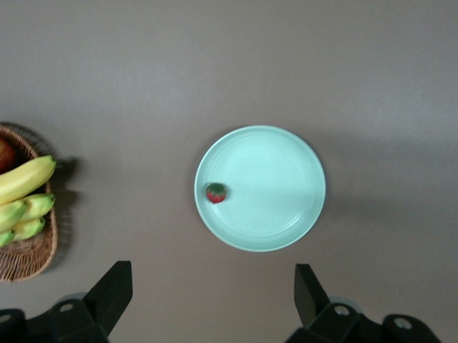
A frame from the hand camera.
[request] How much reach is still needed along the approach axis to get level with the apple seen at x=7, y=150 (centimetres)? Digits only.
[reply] 27
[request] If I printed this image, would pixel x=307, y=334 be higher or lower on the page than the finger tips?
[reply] lower
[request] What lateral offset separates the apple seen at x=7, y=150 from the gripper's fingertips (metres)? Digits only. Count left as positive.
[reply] 0.34
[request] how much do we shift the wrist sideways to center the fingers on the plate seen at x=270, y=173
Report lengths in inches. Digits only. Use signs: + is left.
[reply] -3
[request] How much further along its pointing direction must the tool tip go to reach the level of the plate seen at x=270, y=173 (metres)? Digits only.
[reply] 0.28
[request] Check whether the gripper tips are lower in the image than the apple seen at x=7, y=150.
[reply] yes
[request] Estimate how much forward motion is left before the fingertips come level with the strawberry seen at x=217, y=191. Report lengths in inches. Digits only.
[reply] 11
